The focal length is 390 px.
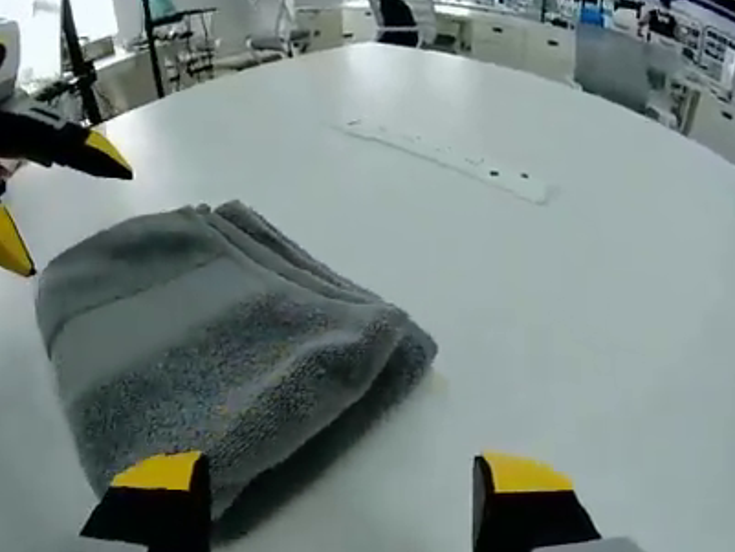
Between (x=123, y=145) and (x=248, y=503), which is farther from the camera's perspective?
(x=123, y=145)

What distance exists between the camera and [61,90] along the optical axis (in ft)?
1.814

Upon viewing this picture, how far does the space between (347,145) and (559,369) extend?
325 mm

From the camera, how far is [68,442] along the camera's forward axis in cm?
15.9

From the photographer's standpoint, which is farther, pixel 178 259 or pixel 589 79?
pixel 589 79

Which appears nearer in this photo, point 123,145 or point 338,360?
point 338,360

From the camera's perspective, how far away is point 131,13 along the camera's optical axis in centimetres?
319.3

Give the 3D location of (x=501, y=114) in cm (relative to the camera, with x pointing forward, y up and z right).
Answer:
(52.4, 24.1, 20.4)

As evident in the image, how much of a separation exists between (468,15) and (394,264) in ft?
9.370

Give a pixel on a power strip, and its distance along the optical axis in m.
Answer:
(444, 162), 0.391 m

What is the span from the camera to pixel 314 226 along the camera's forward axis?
12.00 inches

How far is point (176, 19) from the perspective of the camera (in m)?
1.421

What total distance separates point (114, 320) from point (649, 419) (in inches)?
12.13

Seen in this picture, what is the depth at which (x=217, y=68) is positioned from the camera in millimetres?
2629

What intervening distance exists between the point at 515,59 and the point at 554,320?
8.496 ft

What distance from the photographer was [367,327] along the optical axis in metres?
0.171

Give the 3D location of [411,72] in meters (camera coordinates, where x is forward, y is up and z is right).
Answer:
(0.708, 0.411, 0.097)

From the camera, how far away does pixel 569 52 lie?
1861 mm
